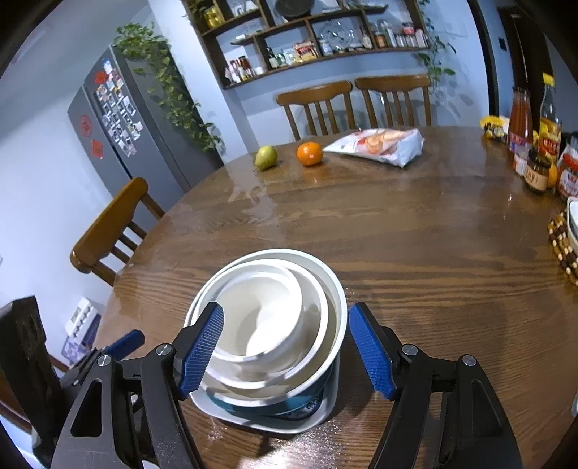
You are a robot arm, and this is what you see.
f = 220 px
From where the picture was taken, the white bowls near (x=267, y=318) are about 175 mm away.
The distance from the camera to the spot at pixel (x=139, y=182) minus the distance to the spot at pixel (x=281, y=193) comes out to 200 mm.
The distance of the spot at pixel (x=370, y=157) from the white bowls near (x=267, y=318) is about 380 mm.
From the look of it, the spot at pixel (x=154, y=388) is 52 mm from the camera.
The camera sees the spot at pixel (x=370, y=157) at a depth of 404 mm.
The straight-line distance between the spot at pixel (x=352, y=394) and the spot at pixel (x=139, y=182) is 821 mm.
